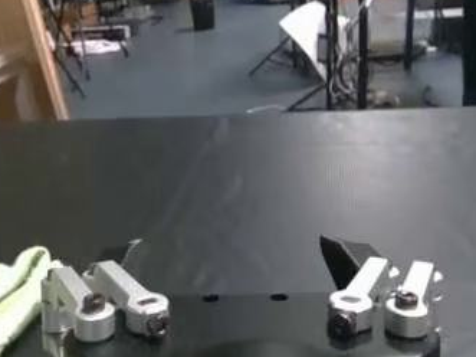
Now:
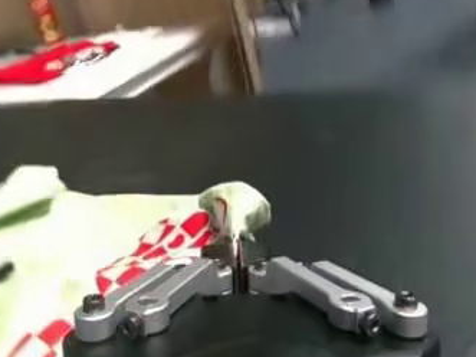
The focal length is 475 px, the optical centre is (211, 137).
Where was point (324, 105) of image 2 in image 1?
[69, 135]
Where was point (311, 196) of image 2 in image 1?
[32, 204]
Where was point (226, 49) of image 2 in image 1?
[31, 75]
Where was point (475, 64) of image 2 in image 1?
[273, 87]
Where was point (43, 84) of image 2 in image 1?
out of view
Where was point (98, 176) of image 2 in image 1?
out of view
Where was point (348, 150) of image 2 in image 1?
[70, 170]
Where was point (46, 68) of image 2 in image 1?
out of view
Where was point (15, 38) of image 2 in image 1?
out of view
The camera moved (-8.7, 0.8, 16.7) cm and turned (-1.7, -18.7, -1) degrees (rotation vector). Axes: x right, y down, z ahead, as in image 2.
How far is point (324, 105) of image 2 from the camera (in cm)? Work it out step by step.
Match in image 1: (69, 135)
Lens distortion: small
Without the rotation = (69, 135) rotated by (1.7, 18.7, 1) degrees = (228, 120)
Shift in x = 228 - 324 = -96 px
Pixels from centre = 228 - 211 = 17 px
Depth = (focal length * move right - pixels from centre * move ahead) / shift = (475 * (-8.7) - 17 * 16.7) / (-96) = (-4132.5 - 283.9) / (-96) = -4416.4 / (-96) = 46.0 cm
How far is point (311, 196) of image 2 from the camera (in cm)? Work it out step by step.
Match in image 1: (32, 204)
Lens distortion: small
Without the rotation = (32, 204) rotated by (1.7, 18.7, 1) degrees = (194, 184)
Shift in x = 194 - 311 = -117 px
Pixels from centre = 194 - 211 = -17 px
Depth = (focal length * move right - pixels from centre * move ahead) / shift = (475 * (-8.7) - (-17) * 16.7) / (-117) = (-4132.5 - (-283.9)) / (-117) = -3848.6 / (-117) = 32.9 cm
